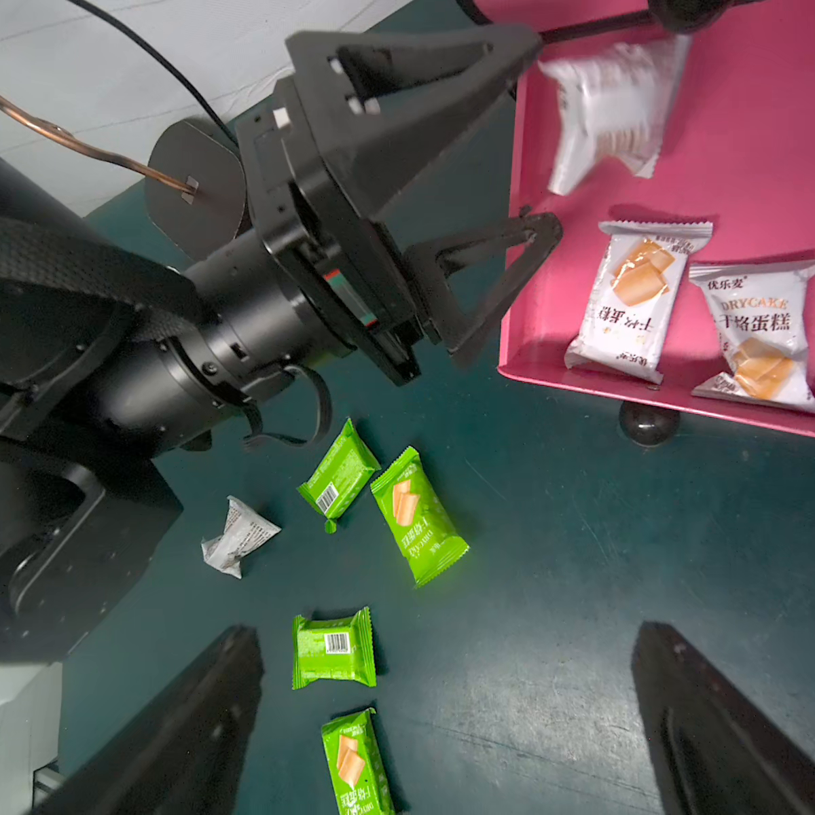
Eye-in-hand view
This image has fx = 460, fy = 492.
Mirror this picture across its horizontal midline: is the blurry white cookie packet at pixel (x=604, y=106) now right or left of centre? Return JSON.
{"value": "right"}
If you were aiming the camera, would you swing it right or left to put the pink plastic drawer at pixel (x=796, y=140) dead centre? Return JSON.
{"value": "right"}
